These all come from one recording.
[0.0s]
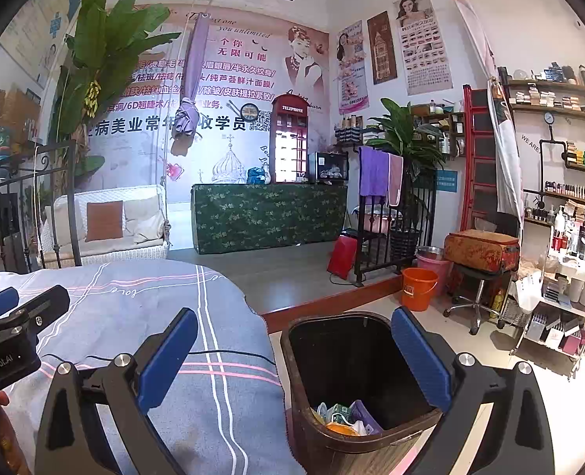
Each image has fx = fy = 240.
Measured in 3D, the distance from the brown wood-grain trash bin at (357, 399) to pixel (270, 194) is 2.42m.
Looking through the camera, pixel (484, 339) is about 1.07m away.
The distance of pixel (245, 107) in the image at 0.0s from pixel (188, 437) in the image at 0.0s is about 3.23m.
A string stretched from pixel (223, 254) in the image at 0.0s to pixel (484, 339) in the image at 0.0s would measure 2.46m.
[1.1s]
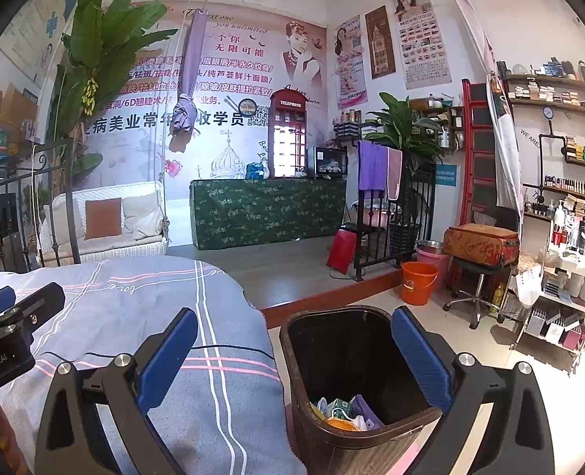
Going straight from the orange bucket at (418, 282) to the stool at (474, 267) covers 0.43m.
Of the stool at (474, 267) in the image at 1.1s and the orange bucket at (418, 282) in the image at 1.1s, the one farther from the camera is the orange bucket.
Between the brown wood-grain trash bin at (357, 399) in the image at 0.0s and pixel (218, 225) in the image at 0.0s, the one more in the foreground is the brown wood-grain trash bin at (357, 399) in the image at 0.0s.
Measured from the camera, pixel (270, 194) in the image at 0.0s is 2.68m away.
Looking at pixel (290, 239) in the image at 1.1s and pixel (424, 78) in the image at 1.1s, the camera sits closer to pixel (424, 78) in the image at 1.1s.
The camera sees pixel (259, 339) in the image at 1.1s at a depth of 0.30m.
